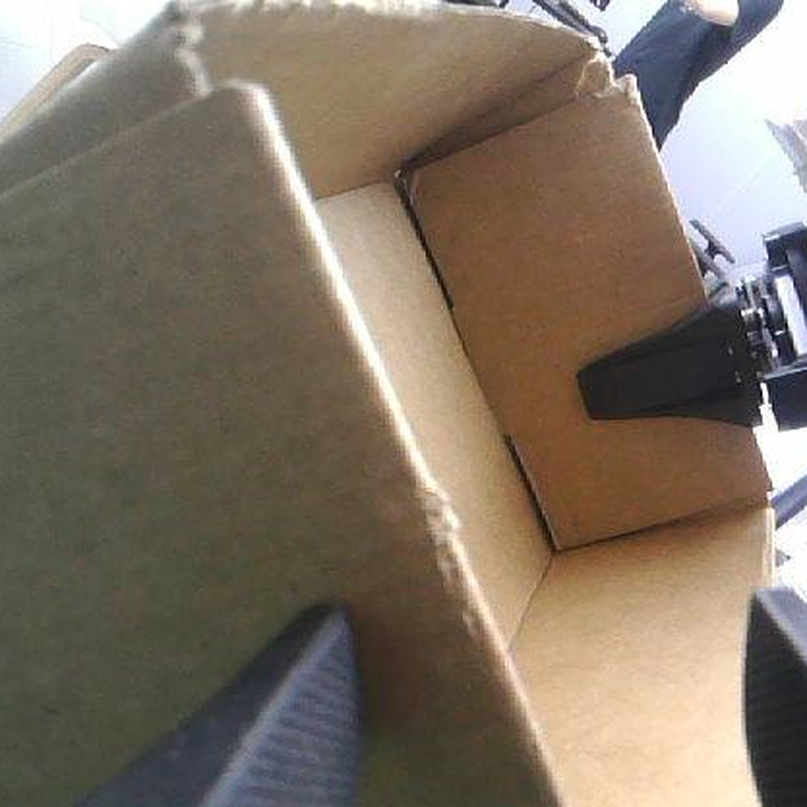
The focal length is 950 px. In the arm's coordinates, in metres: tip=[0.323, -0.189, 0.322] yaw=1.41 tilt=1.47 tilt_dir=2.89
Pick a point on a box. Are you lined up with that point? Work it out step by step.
Box: at (550, 252)
Going straight down, the gripper lands at: (522, 696)
Offset right in the image ≈ 0.022 m
Offset up in the image ≈ 0.239 m
Image right, in the arm's axes = (cos(yaw), sin(yaw)) = (cos(1.41), sin(1.41)) = (0.160, 0.987)
Image up, in the arm's axes = (-sin(yaw), cos(yaw)) = (-0.987, 0.160)
Move = offset right × image right + offset up × image up = 0.022 × (0.160, 0.987) + 0.239 × (-0.987, 0.160) = (-0.232, 0.060) m
New position = tip + move = (0.323, -0.189) + (-0.232, 0.060) = (0.091, -0.129) m
Length of the move = √((-0.232)² + 0.060²) = 0.240 m
Lined up (within 0.02 m)? 0.240 ≥ 0.02, so no
